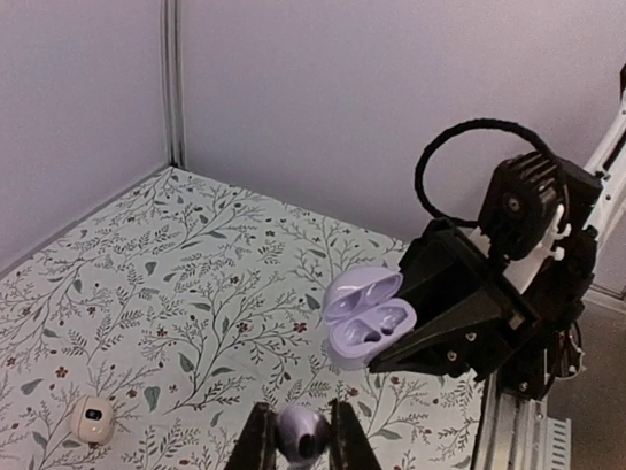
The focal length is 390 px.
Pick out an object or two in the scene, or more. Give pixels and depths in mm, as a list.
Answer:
- small purple earbud [303,434]: 78 mm
- case [368,316]: 189 mm

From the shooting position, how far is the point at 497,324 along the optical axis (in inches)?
8.15

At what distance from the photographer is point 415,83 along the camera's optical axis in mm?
592

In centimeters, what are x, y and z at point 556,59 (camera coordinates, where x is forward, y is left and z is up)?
(47.4, -37.1, 26.1)

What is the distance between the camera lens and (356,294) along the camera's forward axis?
0.610ft

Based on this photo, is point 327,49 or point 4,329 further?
point 327,49

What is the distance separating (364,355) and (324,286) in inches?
15.60

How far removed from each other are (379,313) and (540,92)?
1.701 ft

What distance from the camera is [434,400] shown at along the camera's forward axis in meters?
0.43

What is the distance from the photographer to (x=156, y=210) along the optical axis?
683mm

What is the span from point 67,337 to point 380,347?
1.454 ft

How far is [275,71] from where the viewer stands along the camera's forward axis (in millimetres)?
681

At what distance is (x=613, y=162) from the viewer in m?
0.30

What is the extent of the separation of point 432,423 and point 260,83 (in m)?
0.64

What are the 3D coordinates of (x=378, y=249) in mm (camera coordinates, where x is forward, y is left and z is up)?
(657, -111, -25)

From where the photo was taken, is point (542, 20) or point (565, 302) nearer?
point (565, 302)

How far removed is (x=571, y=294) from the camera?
0.985 feet

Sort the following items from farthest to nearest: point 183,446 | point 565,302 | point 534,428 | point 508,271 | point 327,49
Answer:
point 327,49
point 534,428
point 183,446
point 565,302
point 508,271
